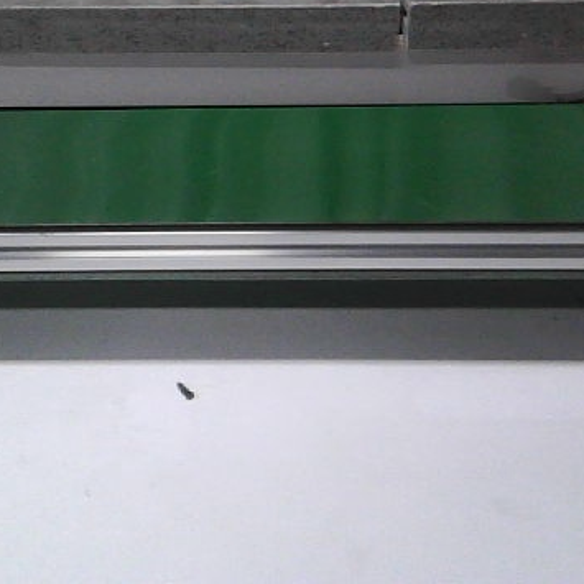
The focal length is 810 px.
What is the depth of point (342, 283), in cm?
44.1
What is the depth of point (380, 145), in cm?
43.8
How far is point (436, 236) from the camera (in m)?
0.360
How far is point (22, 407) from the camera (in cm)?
35.6
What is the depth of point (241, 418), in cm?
34.7
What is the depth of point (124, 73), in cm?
68.5
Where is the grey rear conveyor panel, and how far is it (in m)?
(69, 81), 0.689 m
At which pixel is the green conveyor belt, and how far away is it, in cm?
(573, 162), 41.4 cm
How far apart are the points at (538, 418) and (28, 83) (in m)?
0.510
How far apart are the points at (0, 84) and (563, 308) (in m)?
0.496
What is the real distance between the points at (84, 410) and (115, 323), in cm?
6.5
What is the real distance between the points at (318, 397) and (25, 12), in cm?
43.5
